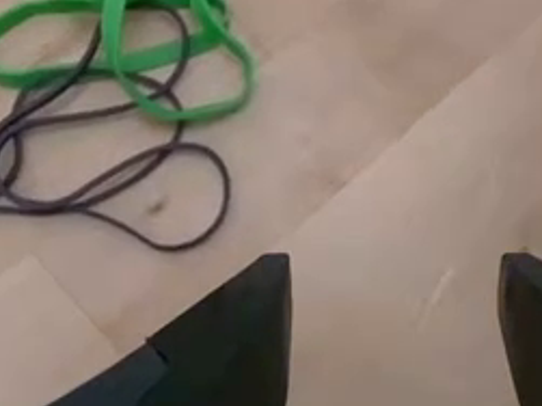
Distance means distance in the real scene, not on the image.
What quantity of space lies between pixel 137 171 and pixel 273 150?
0.139ft

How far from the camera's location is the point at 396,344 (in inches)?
8.55

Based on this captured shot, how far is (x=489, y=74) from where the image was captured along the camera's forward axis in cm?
23.1

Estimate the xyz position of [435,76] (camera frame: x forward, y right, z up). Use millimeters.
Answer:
(230, 55, 42)

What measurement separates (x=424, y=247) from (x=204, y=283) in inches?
2.76

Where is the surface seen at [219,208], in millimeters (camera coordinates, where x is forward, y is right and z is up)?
(219, -15, -2)

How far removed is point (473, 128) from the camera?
22.8 cm

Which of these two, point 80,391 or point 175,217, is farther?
point 175,217

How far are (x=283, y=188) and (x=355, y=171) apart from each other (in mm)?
24

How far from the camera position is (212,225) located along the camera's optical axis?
217 mm

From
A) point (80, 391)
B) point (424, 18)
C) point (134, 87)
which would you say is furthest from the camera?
point (424, 18)

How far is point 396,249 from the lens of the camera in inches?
8.70

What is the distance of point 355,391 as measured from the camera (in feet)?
0.703

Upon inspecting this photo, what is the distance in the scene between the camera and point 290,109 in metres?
0.225

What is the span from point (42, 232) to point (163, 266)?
0.037 meters

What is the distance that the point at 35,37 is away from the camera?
0.221m

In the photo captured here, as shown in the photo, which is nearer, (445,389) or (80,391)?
(80,391)

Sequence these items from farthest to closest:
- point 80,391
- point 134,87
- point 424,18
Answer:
point 424,18
point 134,87
point 80,391

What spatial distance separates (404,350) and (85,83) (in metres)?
0.129

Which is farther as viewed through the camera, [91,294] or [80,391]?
[91,294]

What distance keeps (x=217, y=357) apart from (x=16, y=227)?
15.7 cm

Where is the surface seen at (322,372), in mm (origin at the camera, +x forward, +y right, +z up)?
(214, 16, -51)

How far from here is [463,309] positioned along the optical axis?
0.722ft
